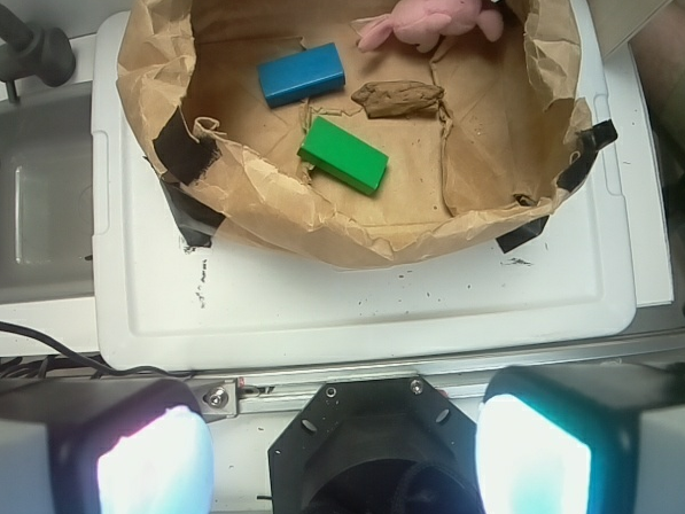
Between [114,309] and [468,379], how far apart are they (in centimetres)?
27.0

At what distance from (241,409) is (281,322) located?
2.69 inches

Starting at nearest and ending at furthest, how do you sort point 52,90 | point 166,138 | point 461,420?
point 166,138 → point 461,420 → point 52,90

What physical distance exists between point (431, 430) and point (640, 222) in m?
0.229

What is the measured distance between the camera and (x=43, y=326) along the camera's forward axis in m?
0.297

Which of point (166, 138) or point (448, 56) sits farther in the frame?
point (448, 56)

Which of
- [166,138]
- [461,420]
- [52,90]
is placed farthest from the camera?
[52,90]

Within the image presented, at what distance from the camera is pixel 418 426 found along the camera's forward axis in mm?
239

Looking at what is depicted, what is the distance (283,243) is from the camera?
0.190 m

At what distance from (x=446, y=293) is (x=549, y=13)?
0.180m

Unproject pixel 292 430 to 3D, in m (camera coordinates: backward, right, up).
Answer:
(-0.253, -0.034, -0.119)

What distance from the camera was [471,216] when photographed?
15.7cm

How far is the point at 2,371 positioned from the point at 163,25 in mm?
318

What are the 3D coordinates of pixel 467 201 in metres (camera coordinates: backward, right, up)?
(-0.279, 0.091, 0.041)

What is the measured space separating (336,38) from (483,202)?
170mm

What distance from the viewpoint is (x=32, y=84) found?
0.309m

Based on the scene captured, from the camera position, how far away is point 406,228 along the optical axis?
0.924ft

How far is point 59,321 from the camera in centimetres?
29.7

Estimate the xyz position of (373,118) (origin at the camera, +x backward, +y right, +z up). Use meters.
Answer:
(-0.293, 0.024, 0.106)

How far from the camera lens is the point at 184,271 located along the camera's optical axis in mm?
280

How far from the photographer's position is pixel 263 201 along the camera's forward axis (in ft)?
0.539

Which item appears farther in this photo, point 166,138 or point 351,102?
point 351,102
